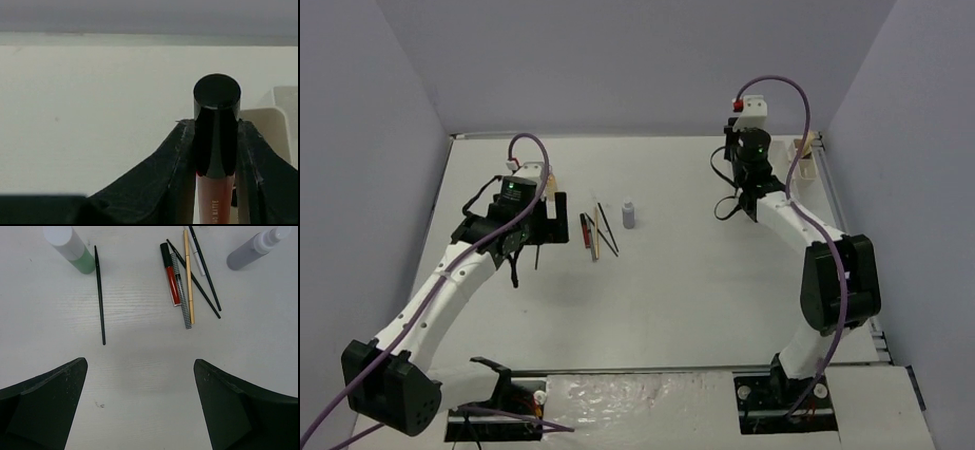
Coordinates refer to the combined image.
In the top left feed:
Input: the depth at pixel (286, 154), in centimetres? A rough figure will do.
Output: The depth is 25cm.
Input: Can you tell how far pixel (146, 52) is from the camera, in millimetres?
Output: Close to 452mm.
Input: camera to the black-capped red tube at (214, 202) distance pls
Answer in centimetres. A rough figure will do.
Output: Depth: 15cm.
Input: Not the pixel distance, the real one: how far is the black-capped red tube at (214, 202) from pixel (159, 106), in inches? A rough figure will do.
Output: The distance is about 10in.
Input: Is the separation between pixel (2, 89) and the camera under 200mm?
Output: no
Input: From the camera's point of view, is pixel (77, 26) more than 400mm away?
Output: yes
